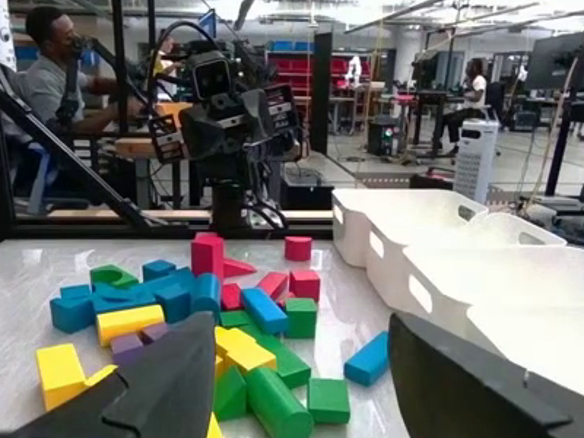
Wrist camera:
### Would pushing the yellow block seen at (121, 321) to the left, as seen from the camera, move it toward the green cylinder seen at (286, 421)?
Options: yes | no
no

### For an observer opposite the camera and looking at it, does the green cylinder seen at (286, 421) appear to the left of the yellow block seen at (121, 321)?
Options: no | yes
yes

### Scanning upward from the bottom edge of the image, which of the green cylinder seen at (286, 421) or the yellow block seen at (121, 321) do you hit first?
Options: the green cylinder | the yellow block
the green cylinder

